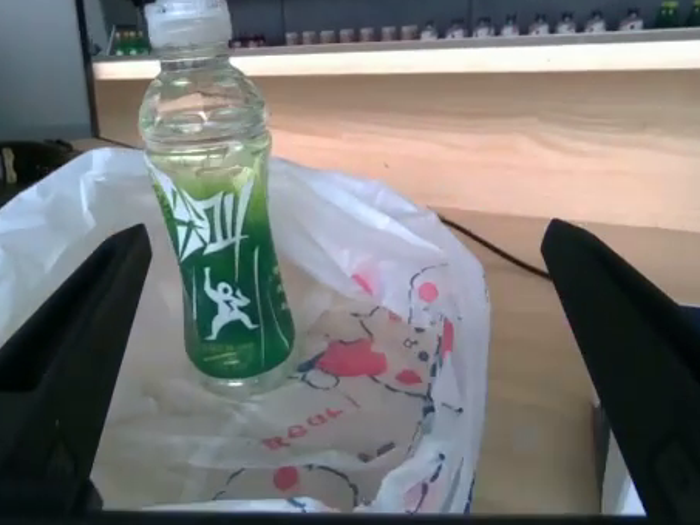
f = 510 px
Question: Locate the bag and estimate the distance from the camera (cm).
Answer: column 408, row 366, 32.9 centimeters

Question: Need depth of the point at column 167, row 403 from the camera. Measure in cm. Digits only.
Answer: 28.6

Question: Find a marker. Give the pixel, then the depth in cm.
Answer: no marker in this image

